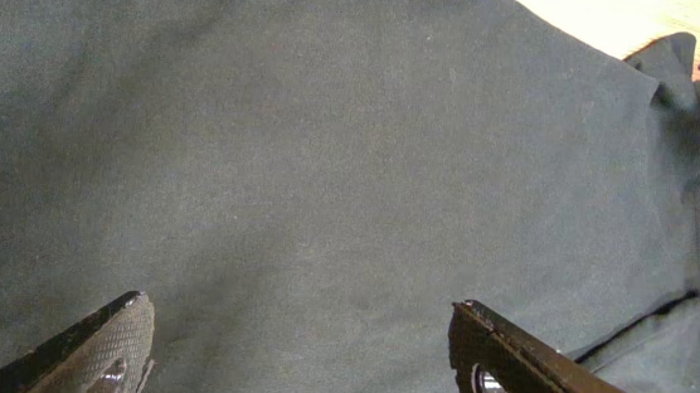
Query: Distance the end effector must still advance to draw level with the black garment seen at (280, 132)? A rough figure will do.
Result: 12 centimeters.
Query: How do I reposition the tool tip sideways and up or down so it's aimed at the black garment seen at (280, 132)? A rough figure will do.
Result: Left: 1 centimeter, up: 0 centimeters.
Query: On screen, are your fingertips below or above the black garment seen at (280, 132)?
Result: The fingertips appear below the black garment seen at (280, 132) in the image.
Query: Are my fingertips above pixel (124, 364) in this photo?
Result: Yes.
